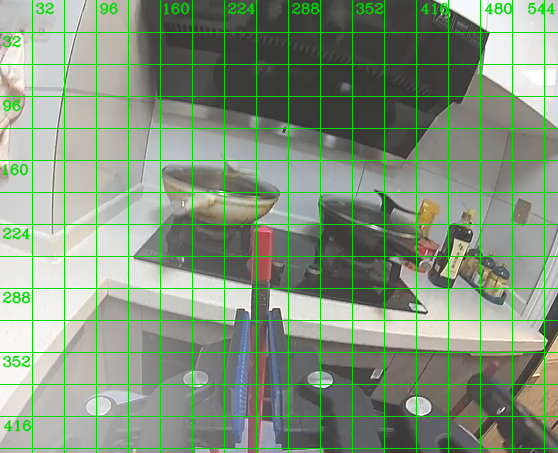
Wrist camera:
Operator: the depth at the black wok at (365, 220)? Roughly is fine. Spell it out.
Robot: seventy-nine centimetres
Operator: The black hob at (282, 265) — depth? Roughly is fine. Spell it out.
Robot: seventy-five centimetres
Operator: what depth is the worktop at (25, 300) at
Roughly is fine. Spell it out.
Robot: forty-one centimetres
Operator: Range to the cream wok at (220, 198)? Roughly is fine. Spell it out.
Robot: seventy centimetres
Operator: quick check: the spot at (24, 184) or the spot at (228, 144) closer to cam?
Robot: the spot at (24, 184)
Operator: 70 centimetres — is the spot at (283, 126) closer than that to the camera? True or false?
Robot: false
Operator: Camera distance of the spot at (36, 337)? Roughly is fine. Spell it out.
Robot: thirty-five centimetres
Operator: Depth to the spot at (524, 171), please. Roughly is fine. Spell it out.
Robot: one hundred one centimetres
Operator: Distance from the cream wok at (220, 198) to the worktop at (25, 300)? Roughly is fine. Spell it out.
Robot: forty-seven centimetres
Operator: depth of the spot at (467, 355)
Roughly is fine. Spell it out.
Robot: seventy-one centimetres
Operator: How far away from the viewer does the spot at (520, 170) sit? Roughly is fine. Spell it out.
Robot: one hundred three centimetres
